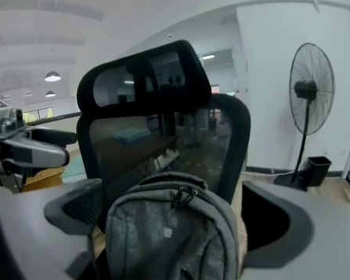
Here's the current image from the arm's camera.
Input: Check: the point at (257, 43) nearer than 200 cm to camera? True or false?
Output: True
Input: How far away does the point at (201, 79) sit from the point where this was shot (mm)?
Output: 198 mm
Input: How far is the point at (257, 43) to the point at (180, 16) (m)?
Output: 1.110 m
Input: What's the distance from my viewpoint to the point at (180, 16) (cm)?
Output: 113.2 cm
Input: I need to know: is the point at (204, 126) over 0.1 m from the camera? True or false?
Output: True
